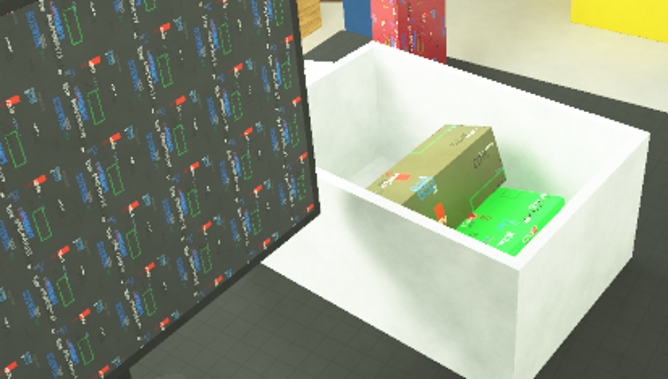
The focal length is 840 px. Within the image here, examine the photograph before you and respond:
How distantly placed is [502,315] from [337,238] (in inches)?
7.85

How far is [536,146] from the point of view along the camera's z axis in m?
0.950

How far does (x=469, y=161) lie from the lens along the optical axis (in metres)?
0.912

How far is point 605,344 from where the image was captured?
0.849 meters

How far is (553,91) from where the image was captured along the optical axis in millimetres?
1258

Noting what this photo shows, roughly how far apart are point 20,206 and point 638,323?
0.617 m

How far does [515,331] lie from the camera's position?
2.445ft

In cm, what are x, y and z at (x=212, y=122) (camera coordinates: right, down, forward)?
(-9.5, -5.3, 67.1)

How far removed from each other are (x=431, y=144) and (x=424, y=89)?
111 millimetres

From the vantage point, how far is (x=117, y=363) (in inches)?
26.83

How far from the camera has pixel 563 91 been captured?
49.45 inches

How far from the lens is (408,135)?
3.582 ft

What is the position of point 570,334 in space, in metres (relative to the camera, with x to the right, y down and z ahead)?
(0.246, 0.151, 0.864)

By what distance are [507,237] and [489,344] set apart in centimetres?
13.3

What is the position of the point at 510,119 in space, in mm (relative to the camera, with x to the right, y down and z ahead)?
(205, -82, 956)

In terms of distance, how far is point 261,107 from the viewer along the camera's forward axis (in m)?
0.710
